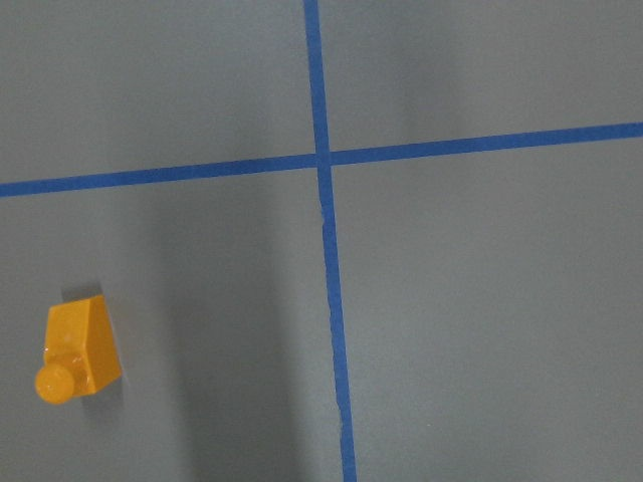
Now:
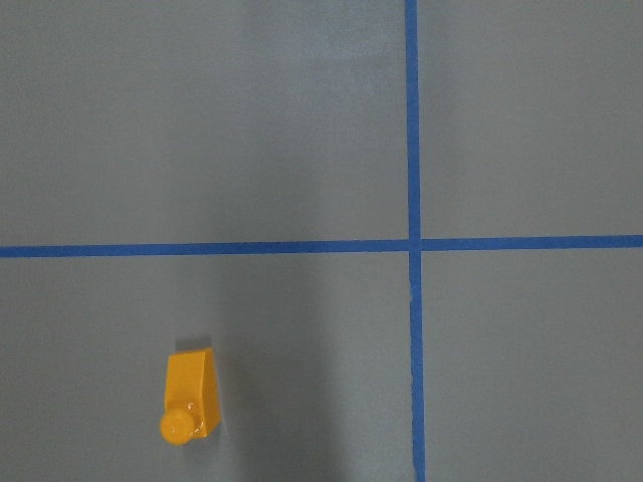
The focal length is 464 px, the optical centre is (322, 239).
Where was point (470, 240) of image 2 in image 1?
[386, 149]
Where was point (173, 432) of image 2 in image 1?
[49, 390]
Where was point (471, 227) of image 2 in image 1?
[387, 133]
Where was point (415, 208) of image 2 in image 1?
[321, 116]
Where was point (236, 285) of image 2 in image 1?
[123, 222]
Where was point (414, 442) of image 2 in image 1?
[337, 381]
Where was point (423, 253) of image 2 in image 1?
[333, 168]
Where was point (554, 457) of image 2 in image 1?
[491, 386]
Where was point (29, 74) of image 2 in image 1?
out of view
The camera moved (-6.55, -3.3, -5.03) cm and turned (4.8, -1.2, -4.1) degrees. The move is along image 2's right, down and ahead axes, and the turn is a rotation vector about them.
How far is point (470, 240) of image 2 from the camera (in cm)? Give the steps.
In image 1: (386, 149)
Lens distortion: small
Without the rotation = (386, 149) rotated by (-4.8, 1.2, 4.1) degrees = (400, 194)
Disparity in x = 400 - 470 = -70 px
Pixels from centre = 400 - 322 = 78 px
Depth = (focal length · move right - pixels from centre · move ahead) / disparity = (464 · (-6.55) - 78 · (-5.03)) / (-70) = (-3039.2 - (-392.34)) / (-70) = -2646.86 / (-70) = 37.8 cm
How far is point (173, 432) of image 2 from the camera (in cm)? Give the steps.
In image 1: (49, 390)
Lens distortion: small
Without the rotation = (49, 390) rotated by (-4.8, 1.2, 4.1) degrees = (43, 412)
Disparity in x = 43 - 173 = -130 px
Pixels from centre = 43 - 322 = -279 px
Depth = (focal length · move right - pixels from centre · move ahead) / disparity = (464 · (-6.55) - (-279) · (-5.03)) / (-130) = (-3039.2 - 1403.37) / (-130) = -4442.57 / (-130) = 34.2 cm
